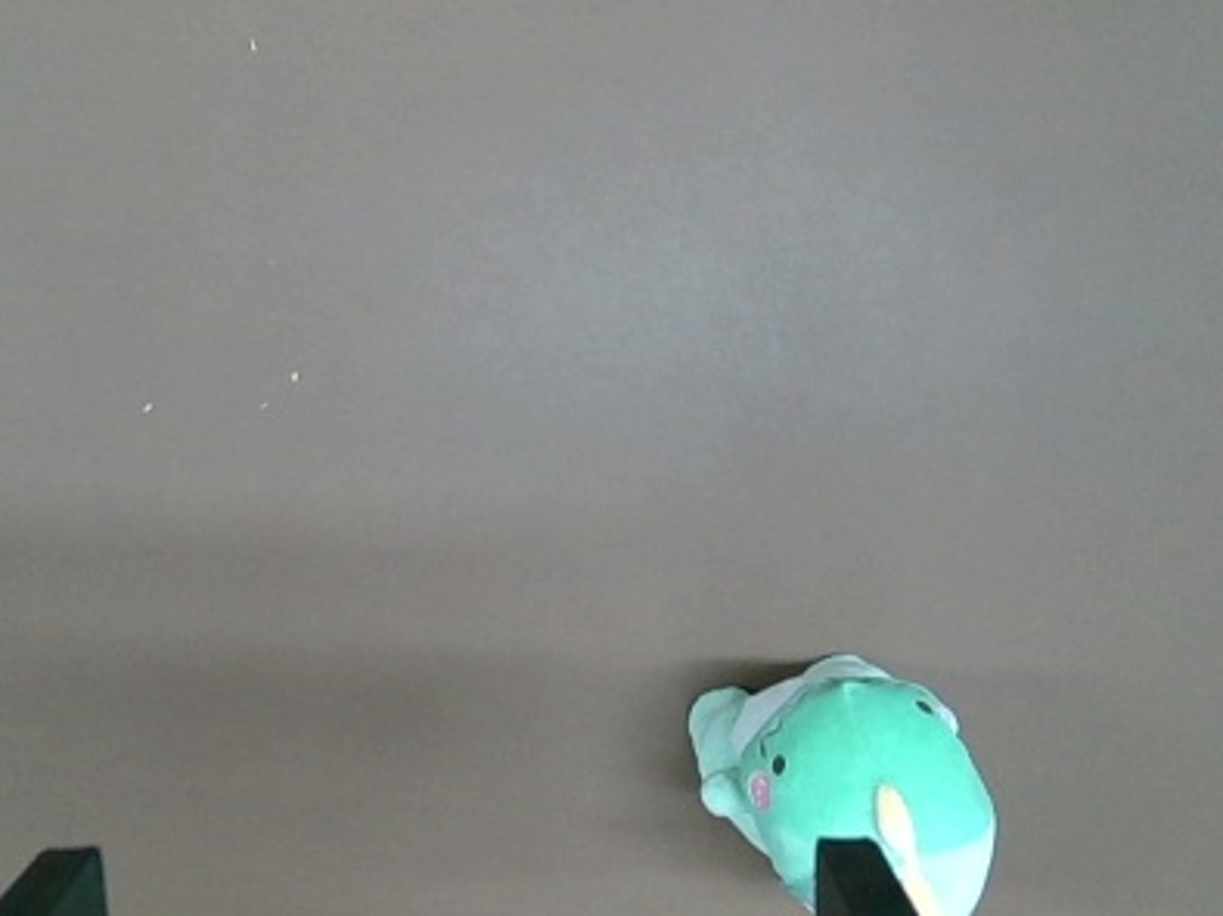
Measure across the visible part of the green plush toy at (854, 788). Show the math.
Actual size ≈ 10.0 cm
Opposite edges: (776, 867), (941, 702)
Size in pixels = √((941 - 776)² + (867 - 702)²) = 233 px
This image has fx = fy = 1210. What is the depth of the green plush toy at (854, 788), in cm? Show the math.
Distance = focal length · actual size / size in pixels = 1210 · 10.0 / 233 = 51.9 cm
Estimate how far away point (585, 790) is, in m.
0.66
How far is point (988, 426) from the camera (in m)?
0.66
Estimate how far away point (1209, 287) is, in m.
0.66
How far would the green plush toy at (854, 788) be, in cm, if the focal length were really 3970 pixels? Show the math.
Distance = focal length · actual size / size in pixels = 3970 · 10.0 / 233 = 170.4 cm
